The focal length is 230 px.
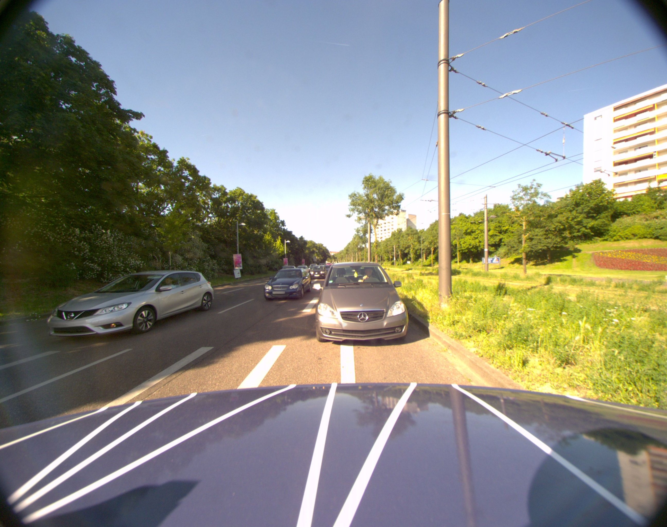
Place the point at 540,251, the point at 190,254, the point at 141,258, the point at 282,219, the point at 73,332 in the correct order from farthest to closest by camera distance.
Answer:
1. the point at 282,219
2. the point at 540,251
3. the point at 190,254
4. the point at 141,258
5. the point at 73,332

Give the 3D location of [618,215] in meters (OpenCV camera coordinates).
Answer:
(44.42, -7.97, 36.66)

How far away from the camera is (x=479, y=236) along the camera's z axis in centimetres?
4691

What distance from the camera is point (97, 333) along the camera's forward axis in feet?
16.2

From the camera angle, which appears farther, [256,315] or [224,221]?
[224,221]

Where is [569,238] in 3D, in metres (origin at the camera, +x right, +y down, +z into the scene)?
(32.92, -3.85, 32.86)

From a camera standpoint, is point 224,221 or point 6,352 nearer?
point 6,352

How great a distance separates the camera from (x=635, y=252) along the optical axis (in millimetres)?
29896

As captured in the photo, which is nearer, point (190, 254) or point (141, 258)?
point (141, 258)

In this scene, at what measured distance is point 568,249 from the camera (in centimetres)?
3669

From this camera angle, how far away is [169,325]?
7.02m

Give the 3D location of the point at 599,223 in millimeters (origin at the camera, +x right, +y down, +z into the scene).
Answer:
(38554, -6159, 34126)

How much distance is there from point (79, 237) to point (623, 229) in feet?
198

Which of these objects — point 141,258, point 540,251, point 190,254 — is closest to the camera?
point 141,258

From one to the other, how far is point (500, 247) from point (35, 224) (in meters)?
59.7

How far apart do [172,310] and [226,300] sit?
5.06 m

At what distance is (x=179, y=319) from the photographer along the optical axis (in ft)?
25.4

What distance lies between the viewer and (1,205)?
8662 mm

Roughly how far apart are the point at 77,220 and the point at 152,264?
5524mm

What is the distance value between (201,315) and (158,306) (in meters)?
2.21

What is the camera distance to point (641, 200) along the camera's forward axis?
118 ft

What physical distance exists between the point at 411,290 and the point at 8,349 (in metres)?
12.2

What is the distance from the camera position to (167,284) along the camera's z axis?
283 inches
